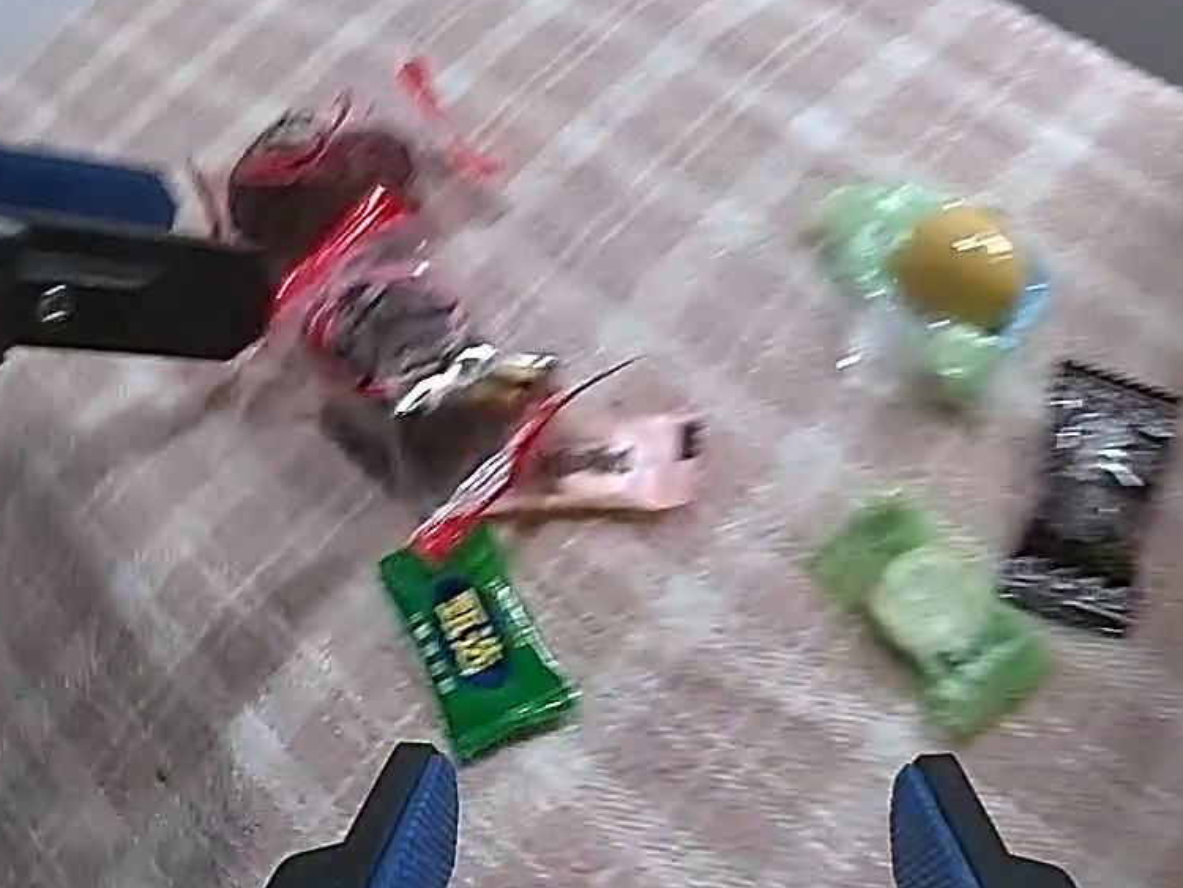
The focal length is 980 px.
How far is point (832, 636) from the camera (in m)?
0.179
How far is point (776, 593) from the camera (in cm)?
18.3
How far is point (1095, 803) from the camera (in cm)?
16.1
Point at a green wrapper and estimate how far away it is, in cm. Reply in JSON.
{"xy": [462, 612], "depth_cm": 18.3}
